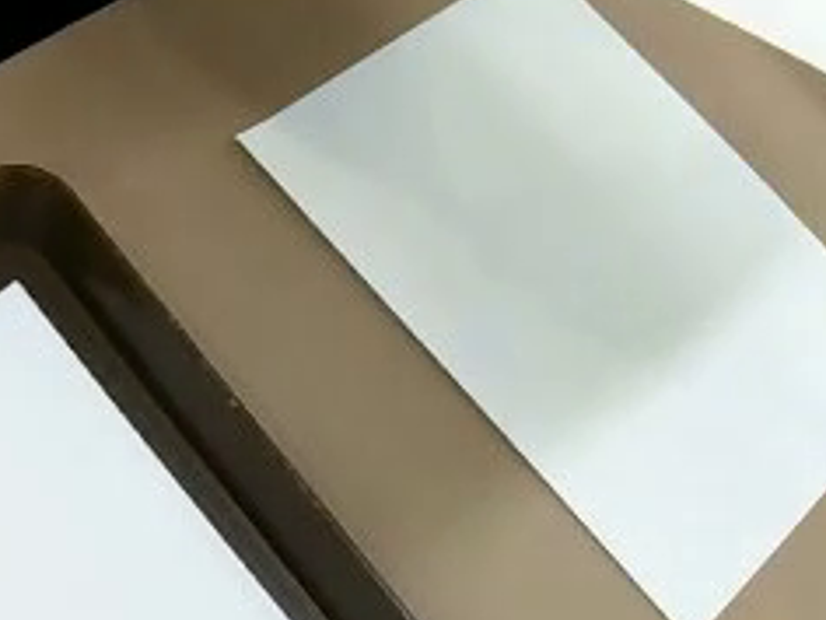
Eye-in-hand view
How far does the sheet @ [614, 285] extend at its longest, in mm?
293

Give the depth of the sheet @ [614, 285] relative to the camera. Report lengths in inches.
22.3

